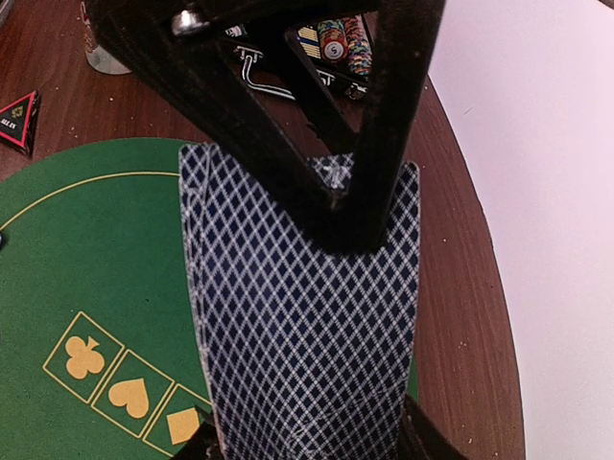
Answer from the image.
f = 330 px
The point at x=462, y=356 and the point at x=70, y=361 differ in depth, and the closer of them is the point at x=70, y=361.
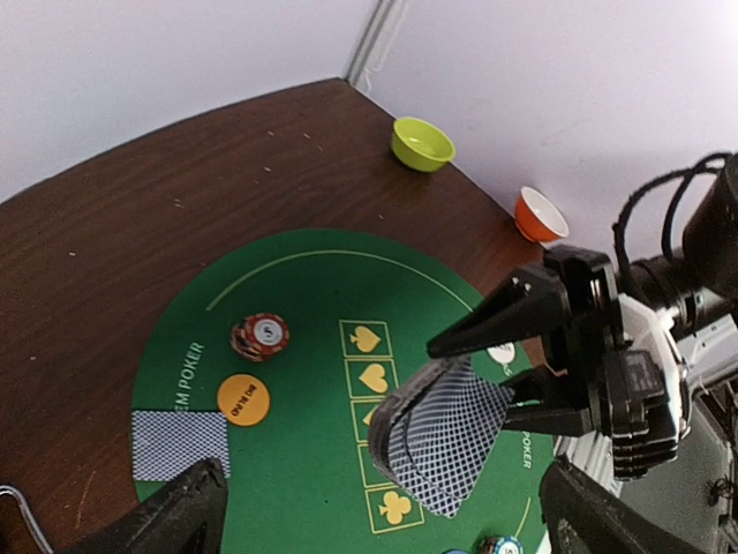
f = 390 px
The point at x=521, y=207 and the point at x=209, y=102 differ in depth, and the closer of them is the point at x=209, y=102.
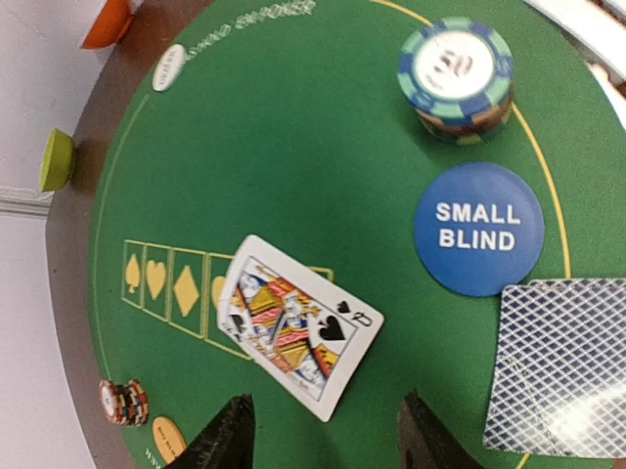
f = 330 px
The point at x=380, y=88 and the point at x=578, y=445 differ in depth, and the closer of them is the point at x=578, y=445.
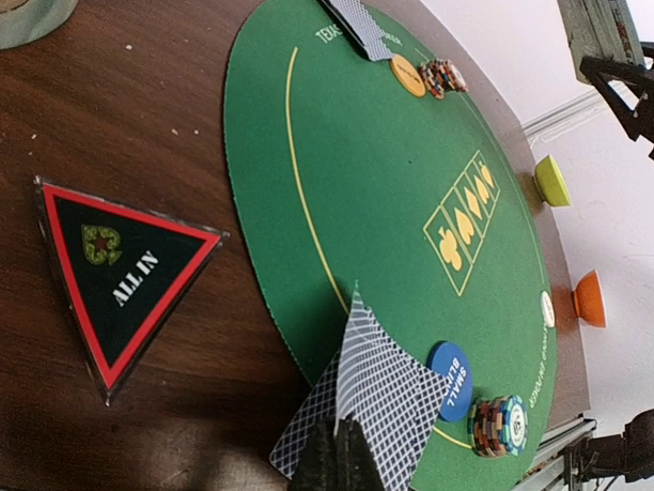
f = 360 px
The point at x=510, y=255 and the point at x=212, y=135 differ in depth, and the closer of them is the point at x=212, y=135.
